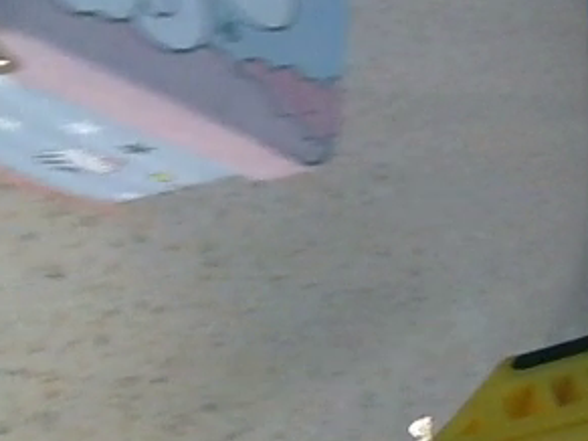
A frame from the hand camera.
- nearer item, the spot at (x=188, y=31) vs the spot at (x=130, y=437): The spot at (x=188, y=31)
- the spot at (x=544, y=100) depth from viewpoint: 50.1 centimeters
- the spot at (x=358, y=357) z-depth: 30.8 centimeters
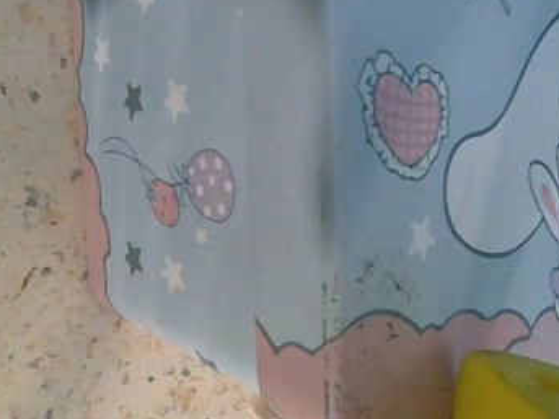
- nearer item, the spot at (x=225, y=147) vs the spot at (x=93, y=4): The spot at (x=225, y=147)
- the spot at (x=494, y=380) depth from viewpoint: 8.9 centimeters
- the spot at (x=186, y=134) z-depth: 9.3 centimeters
